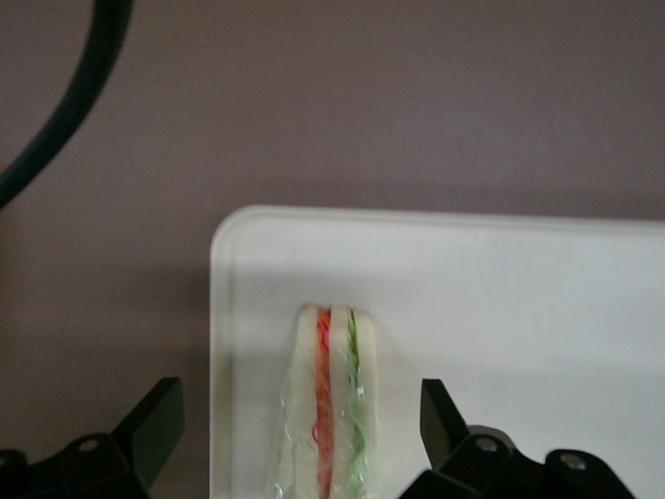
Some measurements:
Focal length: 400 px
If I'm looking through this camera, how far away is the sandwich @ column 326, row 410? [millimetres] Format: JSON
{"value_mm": 266}
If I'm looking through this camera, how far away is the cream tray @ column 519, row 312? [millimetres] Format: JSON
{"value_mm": 264}
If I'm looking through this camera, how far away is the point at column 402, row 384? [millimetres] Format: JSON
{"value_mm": 276}
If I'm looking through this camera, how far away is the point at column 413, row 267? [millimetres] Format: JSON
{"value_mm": 267}
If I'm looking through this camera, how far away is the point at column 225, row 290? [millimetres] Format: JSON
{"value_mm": 278}
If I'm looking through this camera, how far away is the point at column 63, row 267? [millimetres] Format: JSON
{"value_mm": 293}
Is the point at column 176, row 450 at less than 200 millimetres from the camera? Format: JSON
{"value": false}
